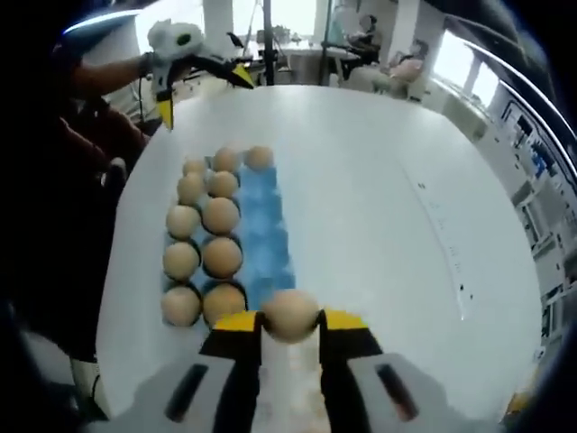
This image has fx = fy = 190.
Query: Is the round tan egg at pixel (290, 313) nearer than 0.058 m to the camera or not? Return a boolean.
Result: False
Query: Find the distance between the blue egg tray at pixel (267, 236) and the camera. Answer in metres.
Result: I'd say 0.204 m.
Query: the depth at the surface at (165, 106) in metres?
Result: Close to 0.183 m.
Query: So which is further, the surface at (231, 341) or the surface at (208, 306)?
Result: The surface at (208, 306) is further.
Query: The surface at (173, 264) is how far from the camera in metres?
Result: That's 0.156 m.
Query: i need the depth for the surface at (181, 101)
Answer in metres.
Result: It's about 0.486 m away.
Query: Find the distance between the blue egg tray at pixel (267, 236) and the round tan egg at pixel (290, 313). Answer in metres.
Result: I'd say 0.114 m.
